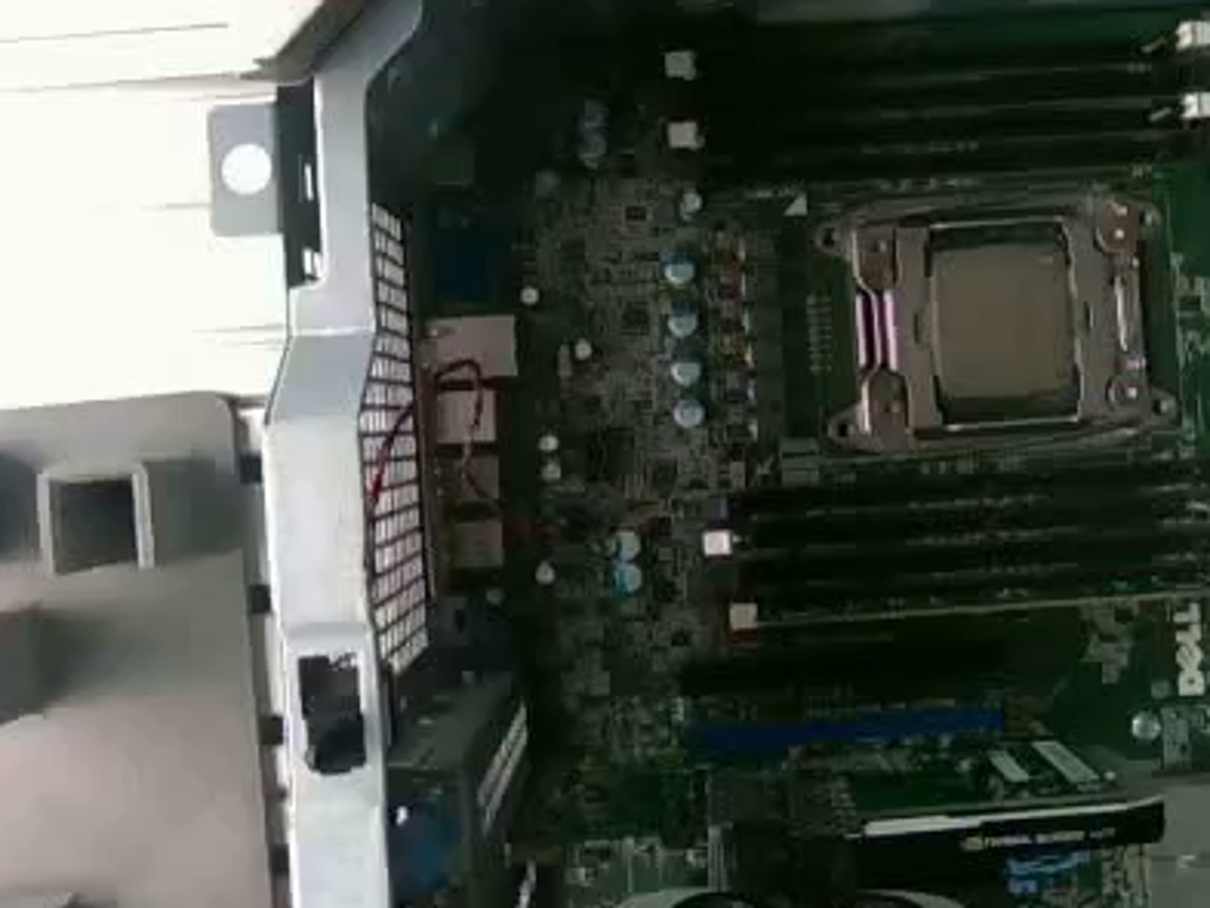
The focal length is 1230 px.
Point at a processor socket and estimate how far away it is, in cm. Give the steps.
Pixel: (999, 321)
Endpoints: (857, 329), (1139, 310)
Span in the image = √((1139 − 857)² + (329 − 310)²) = 283 px
True span ≈ 8.3 cm
Depth = focal length × true span ÷ span in the image = 1230 × 8.3 ÷ 283 = 36.1 cm
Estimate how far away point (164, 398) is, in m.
0.367
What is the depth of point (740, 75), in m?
0.359
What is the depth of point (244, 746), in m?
0.363
